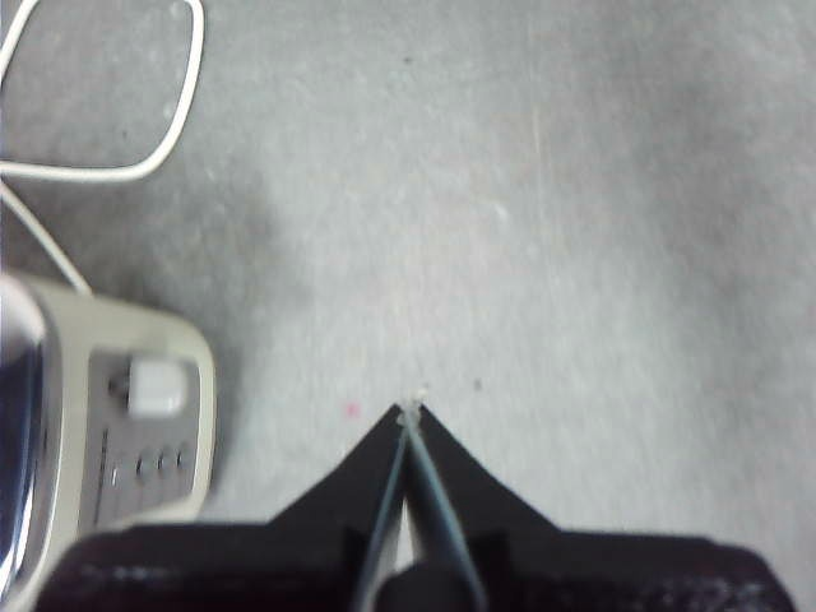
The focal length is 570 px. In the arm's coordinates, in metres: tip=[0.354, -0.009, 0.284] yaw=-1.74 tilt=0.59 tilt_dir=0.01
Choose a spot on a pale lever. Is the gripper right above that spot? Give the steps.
Pale lever: pixel (157, 386)
Where the gripper would land: (460, 422)
Error right in the image ~ -0.135 m
Error up in the image ~ 0.014 m
Image right, in the arm's axes = (cos(yaw), sin(yaw)) = (cos(-1.74), sin(-1.74)) = (-0.168, -0.986)
Image up, in the arm's axes = (-sin(yaw), cos(yaw)) = (0.986, -0.168)
Move = error right * image right + error up * image up = -0.135 * (-0.168, -0.986) + 0.014 * (0.986, -0.168) = (0.036, 0.131) m
Target = tip + move = (0.354, -0.009) + (0.036, 0.131) = (0.390, 0.122) m
Length of the move = sqrt(0.036**2 + 0.131**2) = 0.136 m
Lined up (within 0.02 m)? 0.136 >= 0.02, so no
